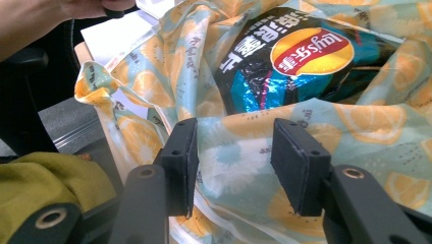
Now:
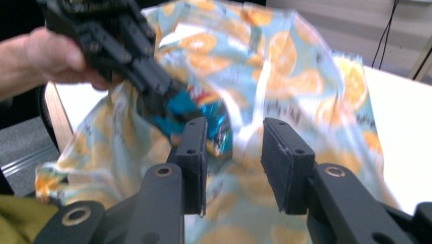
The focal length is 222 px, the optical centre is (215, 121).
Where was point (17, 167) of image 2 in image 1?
[66, 140]
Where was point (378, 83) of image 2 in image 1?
out of view
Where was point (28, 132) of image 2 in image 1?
[72, 109]
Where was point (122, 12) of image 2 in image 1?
out of view
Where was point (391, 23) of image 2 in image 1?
out of view
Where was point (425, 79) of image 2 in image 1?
out of view
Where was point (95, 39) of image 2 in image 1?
out of view
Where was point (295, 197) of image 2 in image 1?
on the gripper
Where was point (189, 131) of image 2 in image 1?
on the gripper
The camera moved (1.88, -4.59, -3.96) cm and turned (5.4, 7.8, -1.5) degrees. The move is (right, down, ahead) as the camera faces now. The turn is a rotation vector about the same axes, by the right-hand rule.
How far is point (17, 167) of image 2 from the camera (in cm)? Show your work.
Match in image 1: (66, 140)
Lens distortion: small
Without the rotation = (66, 140) rotated by (-5.4, -7.8, 1.5) degrees = (14, 160)
Parallax in y = 160 − 167 = -7 px, too small to triangulate
Depth ≈ 123.2 cm
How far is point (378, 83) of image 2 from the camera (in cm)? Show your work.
Match in image 1: out of view, so can't triangulate
Depth ≈ 40.8 cm
